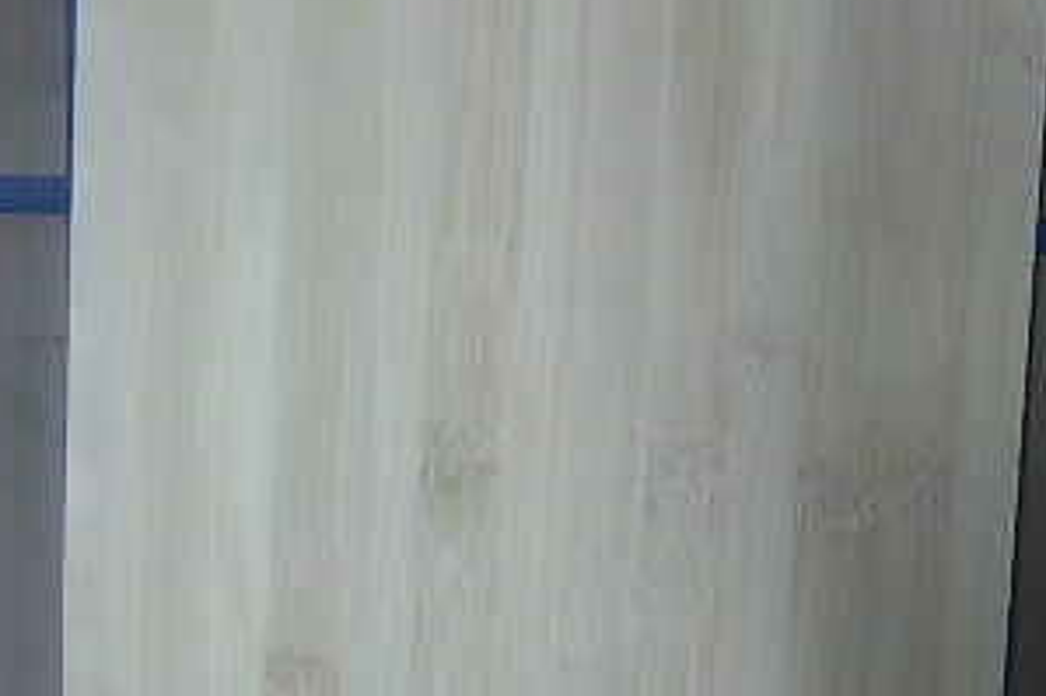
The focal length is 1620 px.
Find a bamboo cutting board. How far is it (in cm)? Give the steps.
Pixel: (557, 211)
Opposite edges: (69, 412), (1016, 461)
Size in pixels = √((1016 - 69)² + (461 - 412)²) = 948 px
Physical size ≈ 24.2 cm
Distance = focal length × physical size / size in pixels = 1620 × 24.2 / 948 = 41.4 cm
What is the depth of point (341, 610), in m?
0.417
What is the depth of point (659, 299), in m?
0.408
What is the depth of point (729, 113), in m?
0.403
